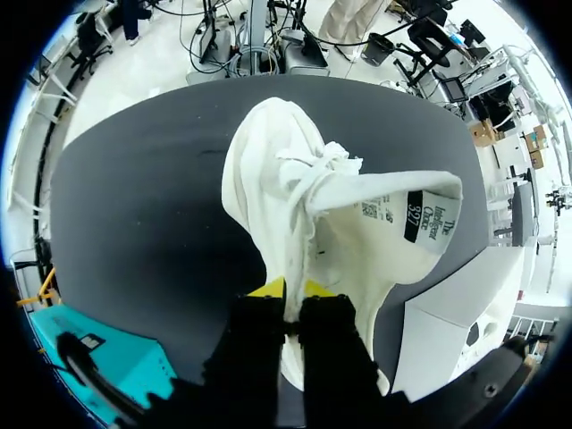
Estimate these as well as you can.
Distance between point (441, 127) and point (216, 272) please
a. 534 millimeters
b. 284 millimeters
a
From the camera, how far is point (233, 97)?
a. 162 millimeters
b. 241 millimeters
b
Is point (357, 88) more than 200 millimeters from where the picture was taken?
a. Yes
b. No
a
